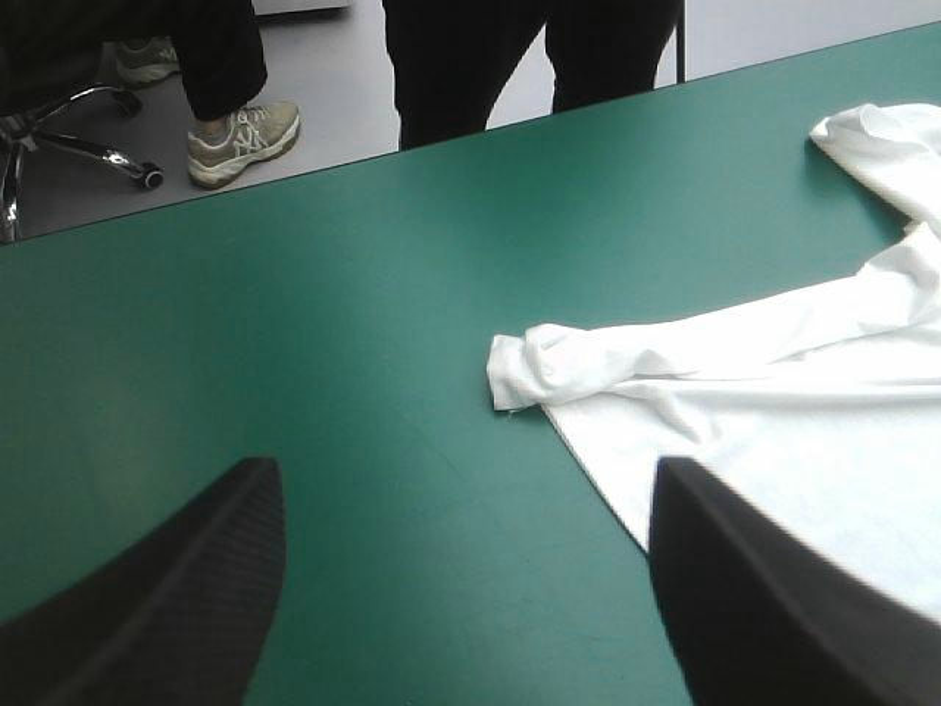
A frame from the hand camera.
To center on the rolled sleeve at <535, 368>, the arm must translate right.
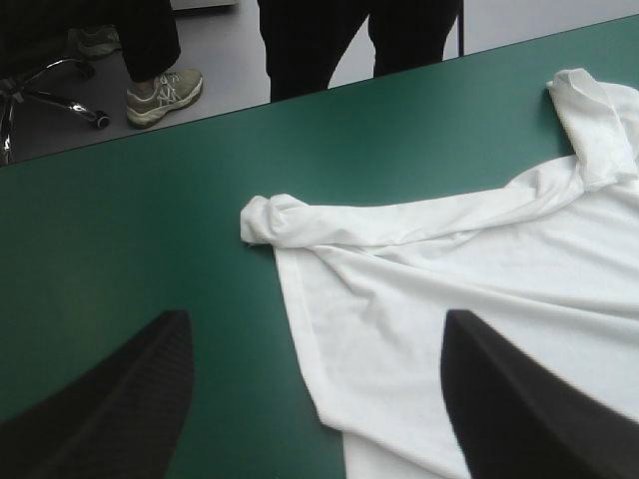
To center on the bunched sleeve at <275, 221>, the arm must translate left.
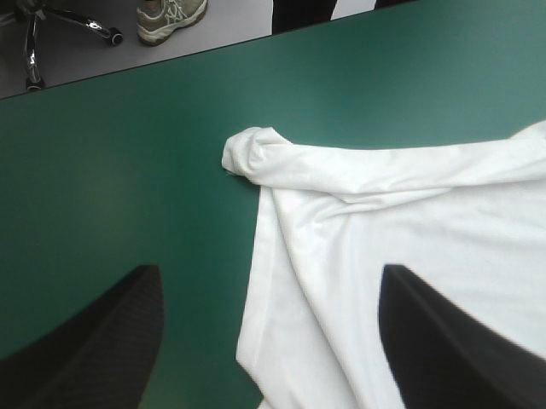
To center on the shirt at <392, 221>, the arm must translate right.
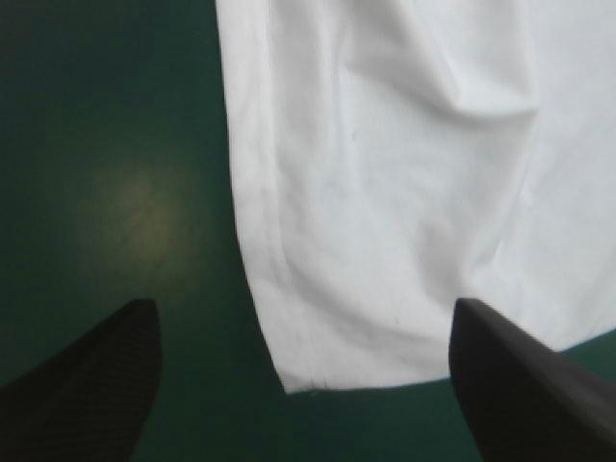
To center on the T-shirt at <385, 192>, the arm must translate right.
